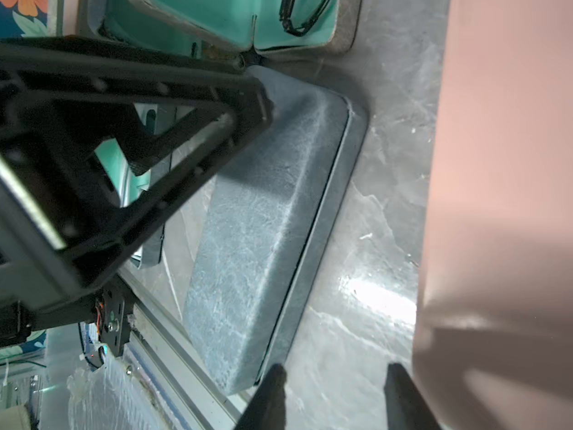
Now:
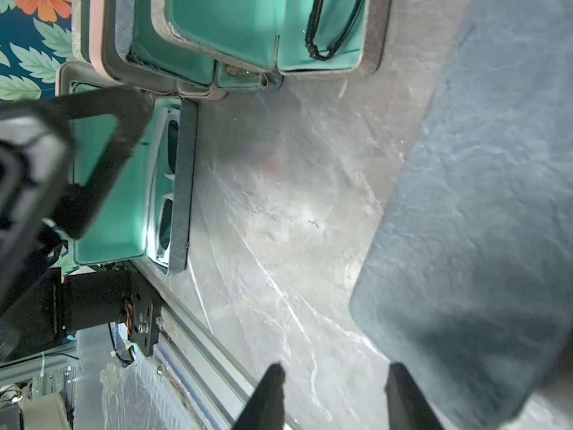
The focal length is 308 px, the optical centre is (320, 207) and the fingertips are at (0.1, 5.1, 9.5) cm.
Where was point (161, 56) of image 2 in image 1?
[137, 34]
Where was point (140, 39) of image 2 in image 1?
[114, 14]
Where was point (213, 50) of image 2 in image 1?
[187, 22]
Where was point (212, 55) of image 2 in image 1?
[187, 30]
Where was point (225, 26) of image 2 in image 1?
[200, 3]
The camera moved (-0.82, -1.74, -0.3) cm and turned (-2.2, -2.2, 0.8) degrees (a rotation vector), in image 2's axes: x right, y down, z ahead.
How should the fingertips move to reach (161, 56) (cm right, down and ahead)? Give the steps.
Same point in image 1: (137, 34)
Lens distortion: small
Without the rotation = (137, 34) rotated by (2.2, 2.2, -0.8) degrees = (146, 25)
Parallax in y = 25 - 56 = -31 px
Pixels from centre = 25 - 207 = -182 px
Depth = (focal length * move down - pixels from centre * move ahead) / parallax = (308 * (-1.74) - (-182) * (-0.3)) / (-31) = (-535.92 - 54.6) / (-31) = -590.52 / (-31) = 19.0 cm
Right of the camera ~ -9.8 cm
Down from the camera ~ -8.7 cm
From the fingertips = (right, down, depth) - fingertips = (-9.8, -8.7, 19.0) - (0.1, 5.1, 9.5) = (-9.9, -13.8, 9.5) cm
Between the fingers? no
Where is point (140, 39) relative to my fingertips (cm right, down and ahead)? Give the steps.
Same point in image 1: (114, 14)
Lens distortion: small
Without the rotation = (114, 14) rotated by (2.2, 2.2, -0.8) degrees = (123, 5)
Parallax in y = 5 - 39 = -34 px
Pixels from centre = 5 - 207 = -202 px
Depth = (focal length * move down - pixels from centre * move ahead) / parallax = (308 * (-1.74) - (-202) * (-0.3)) / (-34) = (-535.92 - 60.6) / (-34) = -596.52 / (-34) = 17.5 cm
Right of the camera ~ -10.2 cm
Down from the camera ~ -8.9 cm
From the fingertips = (right, down, depth) - fingertips = (-10.2, -8.9, 17.5) - (0.1, 5.1, 9.5) = (-10.3, -14.0, 8.0) cm
Between the fingers? no
